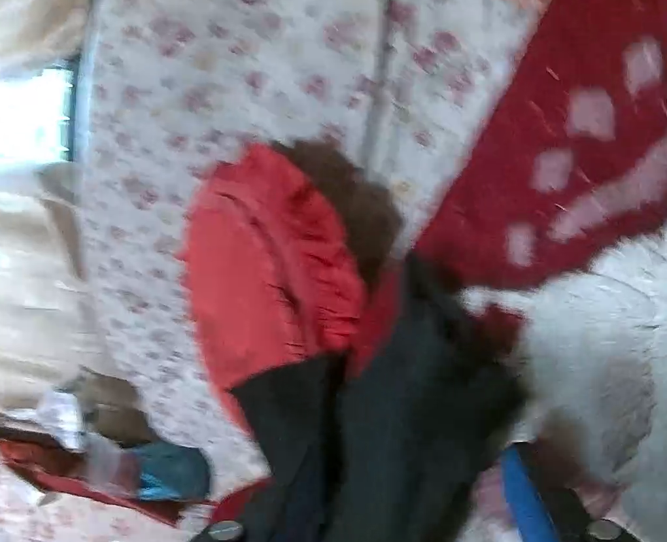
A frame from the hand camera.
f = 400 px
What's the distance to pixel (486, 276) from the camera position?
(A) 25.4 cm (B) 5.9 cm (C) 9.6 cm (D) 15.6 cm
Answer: D
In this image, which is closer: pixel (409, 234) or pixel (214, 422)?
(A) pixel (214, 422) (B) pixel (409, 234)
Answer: B
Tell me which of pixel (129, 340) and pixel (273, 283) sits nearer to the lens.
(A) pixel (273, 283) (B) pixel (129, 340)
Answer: A
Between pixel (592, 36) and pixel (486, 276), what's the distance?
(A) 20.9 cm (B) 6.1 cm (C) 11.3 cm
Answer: C
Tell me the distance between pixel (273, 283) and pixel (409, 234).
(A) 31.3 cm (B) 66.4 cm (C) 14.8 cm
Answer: C
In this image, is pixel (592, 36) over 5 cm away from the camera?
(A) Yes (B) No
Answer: A
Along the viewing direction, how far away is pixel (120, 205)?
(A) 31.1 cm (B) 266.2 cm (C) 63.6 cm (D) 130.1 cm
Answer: C
